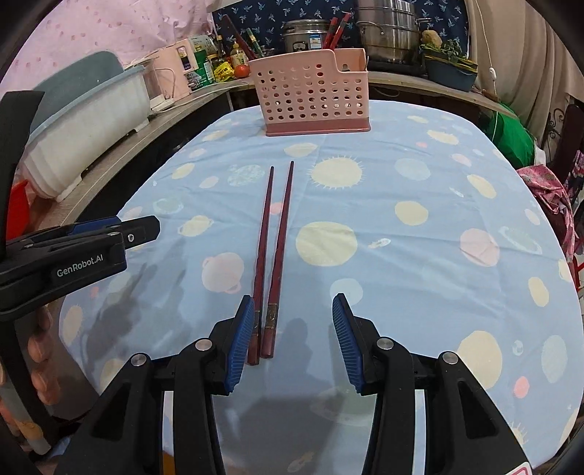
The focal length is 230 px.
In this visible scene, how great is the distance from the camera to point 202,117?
65.1 centimetres

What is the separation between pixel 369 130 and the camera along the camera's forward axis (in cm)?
32.9

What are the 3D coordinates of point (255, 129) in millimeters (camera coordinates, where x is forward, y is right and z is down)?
(405, -76, -230)

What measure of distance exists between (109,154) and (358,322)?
0.61 m

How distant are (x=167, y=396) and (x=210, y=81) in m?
1.08

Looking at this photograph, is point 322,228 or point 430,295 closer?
point 430,295

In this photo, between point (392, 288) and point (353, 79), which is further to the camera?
point (353, 79)

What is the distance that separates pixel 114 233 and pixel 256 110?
0.55m

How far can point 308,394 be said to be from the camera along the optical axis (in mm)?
121

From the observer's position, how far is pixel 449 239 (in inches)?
6.85

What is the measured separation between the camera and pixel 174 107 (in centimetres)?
50.6

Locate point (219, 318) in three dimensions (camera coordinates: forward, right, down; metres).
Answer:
(0.166, -0.058, 0.057)

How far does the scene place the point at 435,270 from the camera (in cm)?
15.9

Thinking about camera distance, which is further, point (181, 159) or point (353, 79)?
point (181, 159)

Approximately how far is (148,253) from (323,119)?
0.33 m

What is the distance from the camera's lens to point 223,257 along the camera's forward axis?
0.21m

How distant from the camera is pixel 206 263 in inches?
8.04

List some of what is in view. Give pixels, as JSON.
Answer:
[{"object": "pots", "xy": [386, 33]}]
